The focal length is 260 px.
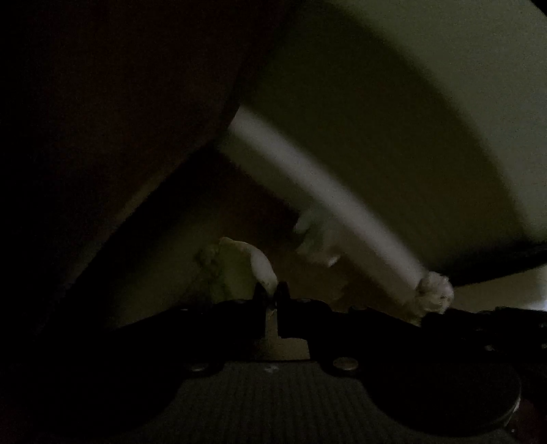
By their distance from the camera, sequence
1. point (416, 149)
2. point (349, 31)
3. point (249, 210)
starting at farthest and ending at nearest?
point (249, 210)
point (416, 149)
point (349, 31)

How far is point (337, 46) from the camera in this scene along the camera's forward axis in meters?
0.249

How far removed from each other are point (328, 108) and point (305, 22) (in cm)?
13.5

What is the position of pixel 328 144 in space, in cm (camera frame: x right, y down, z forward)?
(8.3, -13.9, 39.3)

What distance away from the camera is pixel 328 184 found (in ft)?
1.477

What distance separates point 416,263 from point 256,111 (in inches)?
17.28

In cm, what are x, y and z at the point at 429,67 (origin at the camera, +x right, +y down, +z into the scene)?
(17.9, -19.1, 21.4)

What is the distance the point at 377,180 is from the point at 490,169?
194 millimetres

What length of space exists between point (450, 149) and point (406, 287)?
1.069ft

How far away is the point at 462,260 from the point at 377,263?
0.185m

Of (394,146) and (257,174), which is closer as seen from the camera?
(394,146)

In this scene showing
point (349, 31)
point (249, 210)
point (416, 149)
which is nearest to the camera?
point (349, 31)

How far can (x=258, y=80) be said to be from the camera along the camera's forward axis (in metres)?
0.352

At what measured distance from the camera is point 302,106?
1.177 feet

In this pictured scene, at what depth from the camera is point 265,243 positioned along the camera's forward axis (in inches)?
18.06

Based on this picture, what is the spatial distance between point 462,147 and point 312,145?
0.796 feet

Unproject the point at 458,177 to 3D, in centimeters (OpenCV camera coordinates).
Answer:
(26.7, -7.7, 30.0)

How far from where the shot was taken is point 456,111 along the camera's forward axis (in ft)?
0.769

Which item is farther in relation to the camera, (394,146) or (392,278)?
(392,278)

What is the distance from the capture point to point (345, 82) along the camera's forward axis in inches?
11.42

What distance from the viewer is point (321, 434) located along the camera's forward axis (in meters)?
0.037

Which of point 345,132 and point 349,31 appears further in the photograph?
point 345,132

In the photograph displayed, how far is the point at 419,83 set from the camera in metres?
0.236
